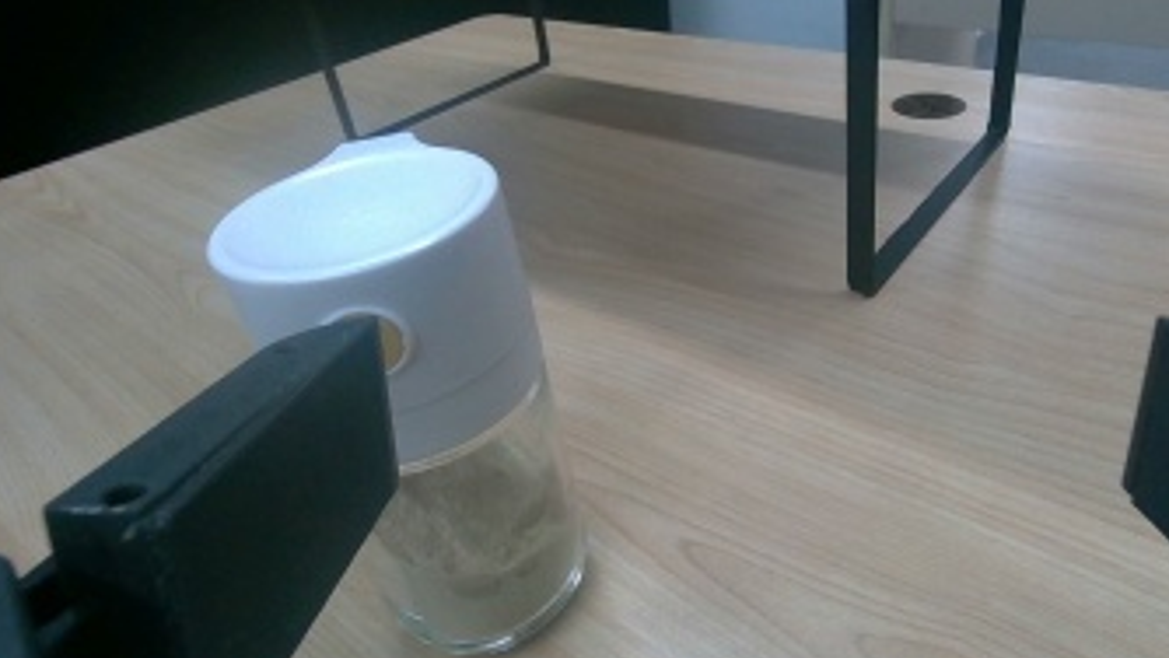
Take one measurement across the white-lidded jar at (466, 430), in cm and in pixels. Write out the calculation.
Actual size ≈ 15.1 cm
Endpoints: (324, 163), (559, 605)
Apparent size = √((559 - 324)² + (605 - 163)²) = 501 px
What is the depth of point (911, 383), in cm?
34.1
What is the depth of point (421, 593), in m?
0.223
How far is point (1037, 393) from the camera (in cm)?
32.6
